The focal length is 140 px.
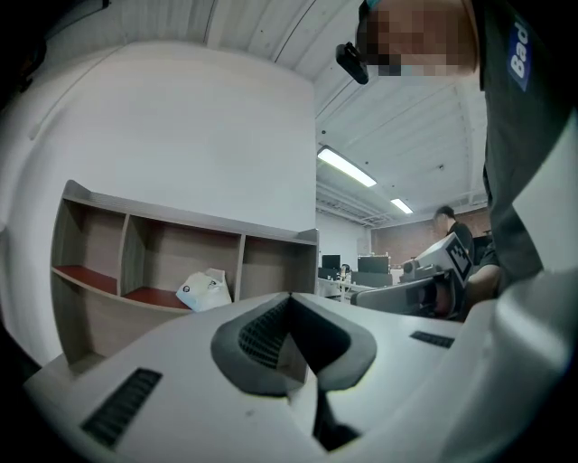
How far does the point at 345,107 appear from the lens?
4.170 ft

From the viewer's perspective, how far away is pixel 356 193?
345.1cm

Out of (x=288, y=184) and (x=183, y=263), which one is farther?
(x=288, y=184)

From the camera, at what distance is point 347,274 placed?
2979mm

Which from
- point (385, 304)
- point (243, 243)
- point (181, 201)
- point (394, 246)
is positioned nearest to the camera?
point (385, 304)

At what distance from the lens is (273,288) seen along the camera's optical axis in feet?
1.626

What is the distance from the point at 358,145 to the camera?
6.130 feet

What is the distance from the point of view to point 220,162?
1.594 ft

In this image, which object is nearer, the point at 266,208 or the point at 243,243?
the point at 243,243

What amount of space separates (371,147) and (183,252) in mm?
2683

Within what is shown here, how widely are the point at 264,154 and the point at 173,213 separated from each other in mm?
453

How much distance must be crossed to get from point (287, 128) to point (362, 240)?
18.430 feet

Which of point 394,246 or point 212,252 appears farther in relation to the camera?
point 394,246

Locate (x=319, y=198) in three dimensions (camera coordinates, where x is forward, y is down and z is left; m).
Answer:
(4.022, -0.938, -0.901)

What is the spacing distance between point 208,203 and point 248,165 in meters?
0.238

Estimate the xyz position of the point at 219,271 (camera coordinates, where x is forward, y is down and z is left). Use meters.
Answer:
(0.384, 0.131, 0.218)

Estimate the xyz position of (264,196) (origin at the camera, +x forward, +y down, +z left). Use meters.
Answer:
(0.552, -0.136, 0.105)

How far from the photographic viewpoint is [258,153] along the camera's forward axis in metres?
0.571

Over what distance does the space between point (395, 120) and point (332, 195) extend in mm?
2359

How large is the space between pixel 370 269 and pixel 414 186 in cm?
247.6

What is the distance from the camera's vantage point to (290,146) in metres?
0.664

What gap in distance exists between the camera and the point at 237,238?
0.402 meters

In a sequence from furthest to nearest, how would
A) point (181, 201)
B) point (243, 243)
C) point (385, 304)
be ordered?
point (181, 201)
point (243, 243)
point (385, 304)
